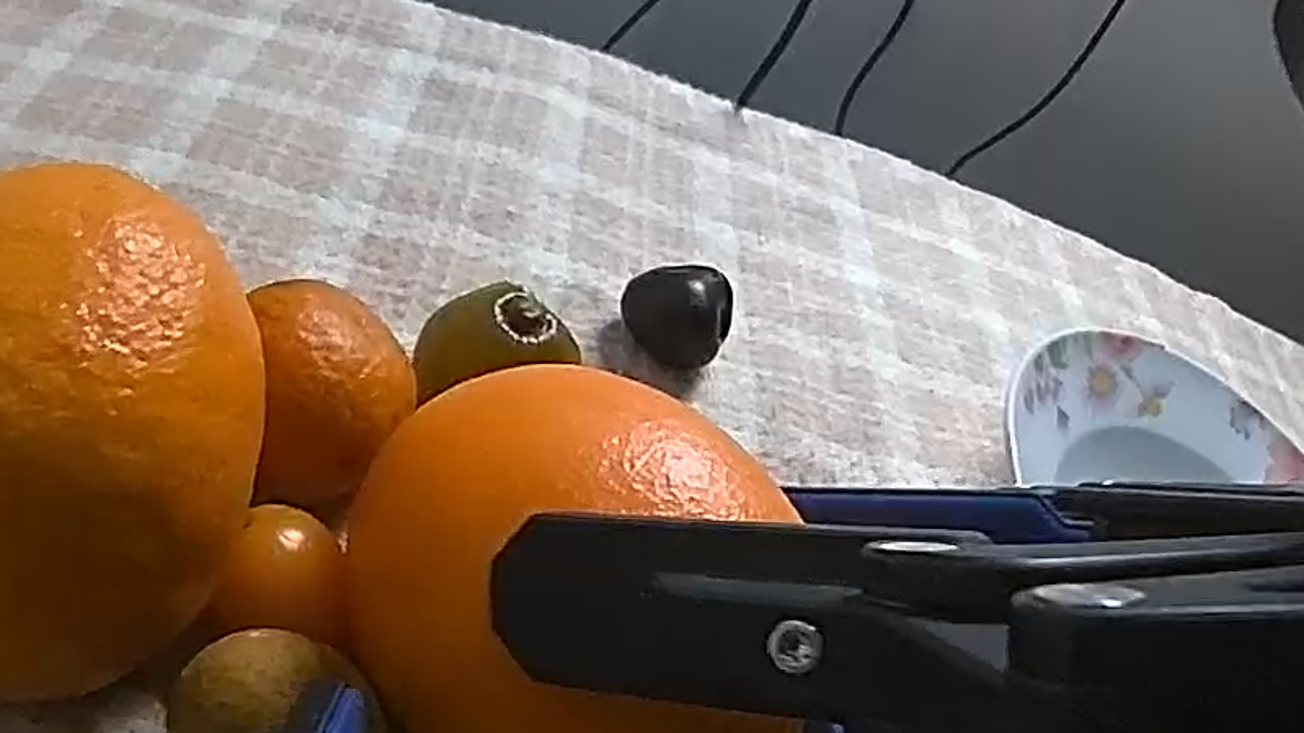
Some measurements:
Q: Report the depth value at the orange at pixel (62,384). (Unit: mm) Format: JSON
A: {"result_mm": 98}
Q: Tell me how wide the dark fruit at pixel (671,310) is. (Unit: mm) Format: JSON
A: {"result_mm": 25}
Q: Guess how far the dark fruit at pixel (671,310) is from the lens. (Unit: mm) Format: JSON
A: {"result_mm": 222}
